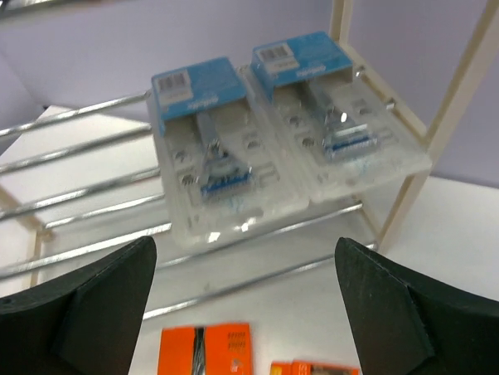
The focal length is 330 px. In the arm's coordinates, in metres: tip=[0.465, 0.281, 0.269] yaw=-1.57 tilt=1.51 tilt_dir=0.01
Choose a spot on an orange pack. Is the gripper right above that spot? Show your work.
Orange pack: pixel (205, 361)
Spot straight below the gripper: (271, 356)
Offset right in the image ≈ -0.067 m
Offset up in the image ≈ -0.008 m
Image right, in the arm's axes = (cos(yaw), sin(yaw)) = (cos(-1.57), sin(-1.57)) = (0.001, -1.000)
Image up, in the arm's axes = (-sin(yaw), cos(yaw)) = (1.000, 0.001)
Move = offset right * image right + offset up * image up = -0.067 * (0.001, -1.000) + (-0.008) * (1.000, 0.001) = (-0.008, 0.067) m
Target = tip + move = (0.465, 0.281) + (-0.008, 0.067) = (0.457, 0.348) m
Length of the move = sqrt((-0.008)^2 + 0.067^2) = 0.067 m
Lined up (within 0.02 m)? 0.067 >= 0.02, so no
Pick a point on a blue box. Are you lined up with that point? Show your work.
Blue box: pixel (284, 62)
Spot straight below the gripper: (271, 356)
Offset right in the image ≈ 0.036 m
Offset up in the image ≈ 0.217 m
Image right, in the arm's axes = (cos(yaw), sin(yaw)) = (cos(-1.57), sin(-1.57)) = (0.001, -1.000)
Image up, in the arm's axes = (-sin(yaw), cos(yaw)) = (1.000, 0.001)
Move = offset right * image right + offset up * image up = 0.036 * (0.001, -1.000) + 0.217 * (1.000, 0.001) = (0.217, -0.036) m
Target = tip + move = (0.465, 0.281) + (0.217, -0.036) = (0.682, 0.245) m
Length of the move = sqrt(0.217^2 + (-0.036)^2) = 0.220 m
Lined up (within 0.02 m)? 0.220 >= 0.02, so no
